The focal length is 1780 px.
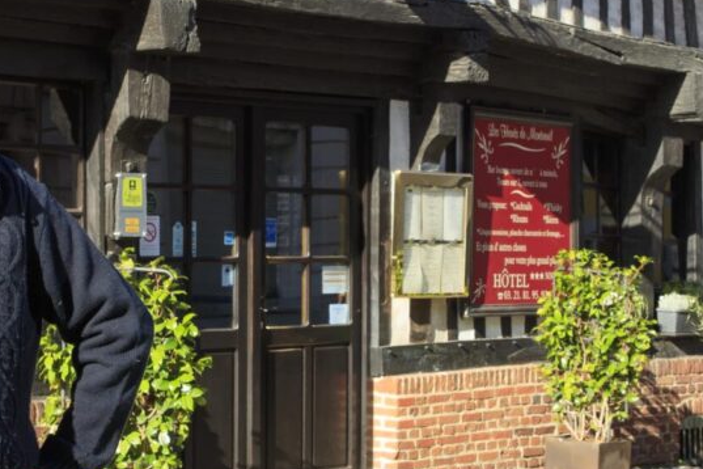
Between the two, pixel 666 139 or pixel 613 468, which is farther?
pixel 666 139

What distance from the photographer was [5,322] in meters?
3.06

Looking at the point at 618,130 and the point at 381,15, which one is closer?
the point at 381,15

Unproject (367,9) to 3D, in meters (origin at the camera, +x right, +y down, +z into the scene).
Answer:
(0.09, -1.29, 10.20)

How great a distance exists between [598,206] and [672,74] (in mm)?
1133

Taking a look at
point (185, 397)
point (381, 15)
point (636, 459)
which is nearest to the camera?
point (185, 397)

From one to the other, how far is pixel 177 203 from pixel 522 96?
3.27 m

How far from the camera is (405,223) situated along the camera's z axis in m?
11.0

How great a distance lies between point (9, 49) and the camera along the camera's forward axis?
8.74 meters

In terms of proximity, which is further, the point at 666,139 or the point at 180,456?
the point at 666,139

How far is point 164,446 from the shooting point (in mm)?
8162

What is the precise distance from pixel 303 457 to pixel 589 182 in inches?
148

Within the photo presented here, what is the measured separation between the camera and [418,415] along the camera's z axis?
36.5ft

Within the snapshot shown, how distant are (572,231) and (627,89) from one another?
119 cm

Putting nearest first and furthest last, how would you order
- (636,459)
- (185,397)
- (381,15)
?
(185,397) < (381,15) < (636,459)

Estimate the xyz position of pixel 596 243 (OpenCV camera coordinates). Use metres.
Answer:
(1.80, 0.06, 13.23)

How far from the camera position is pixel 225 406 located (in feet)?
33.2

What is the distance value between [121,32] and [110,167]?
70cm

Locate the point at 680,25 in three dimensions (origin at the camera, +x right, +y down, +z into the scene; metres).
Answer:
(2.42, -1.54, 13.22)

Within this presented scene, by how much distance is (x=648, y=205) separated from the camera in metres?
13.4

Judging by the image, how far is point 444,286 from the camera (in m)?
11.2

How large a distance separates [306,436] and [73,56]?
2903 mm

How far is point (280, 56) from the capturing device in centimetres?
1013
